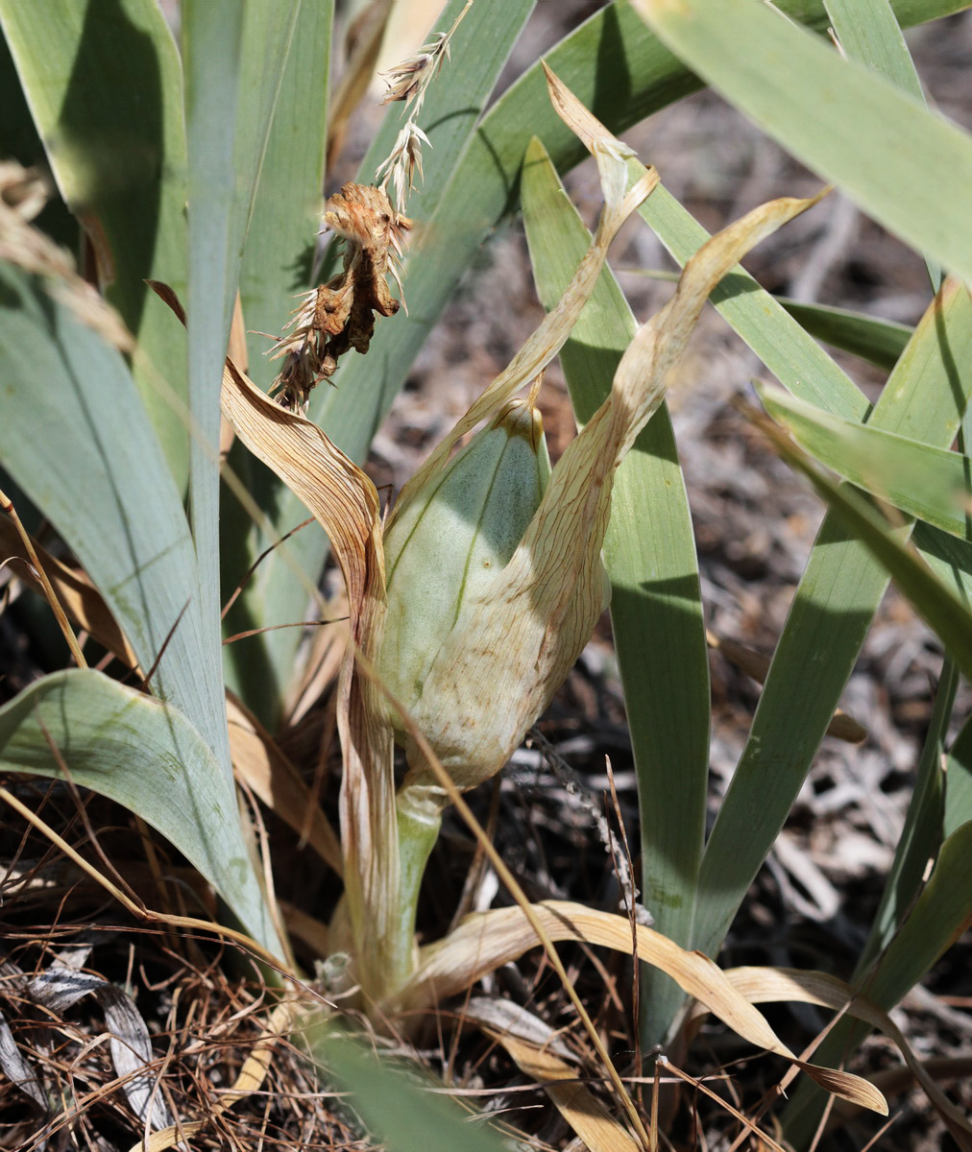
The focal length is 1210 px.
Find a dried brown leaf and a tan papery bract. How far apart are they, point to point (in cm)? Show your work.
Dried brown leaf: pixel (615, 934), depth ≈ 17.3 cm
Tan papery bract: pixel (364, 624), depth ≈ 16.0 cm
Gap in the image plane ≈ 5.7 cm
Depth gap = 17.3 - 16.0 = 1.3 cm
Straight-line distance = √(gap in the image plane² + depth gap²) = √(5.7² + 1.3²) = 5.8 cm
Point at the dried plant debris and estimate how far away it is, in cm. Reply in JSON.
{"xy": [343, 293], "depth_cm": 14.8}
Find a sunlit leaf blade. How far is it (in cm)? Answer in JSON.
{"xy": [639, 583], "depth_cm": 16.7}
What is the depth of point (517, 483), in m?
0.16
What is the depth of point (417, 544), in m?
0.15
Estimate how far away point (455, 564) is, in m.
0.15
